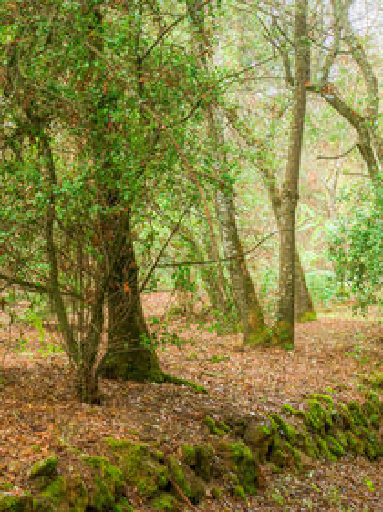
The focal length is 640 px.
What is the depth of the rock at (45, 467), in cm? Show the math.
Endpoints: (30, 471), (57, 466)
Actual size ≈ 21.1 cm
Apparent size = √((57 − 30)² + (471 − 466)²) = 27 px
Distance from the camera = focal length × actual size ÷ apparent size = 640 × 21.1 ÷ 27 = 500.1 cm
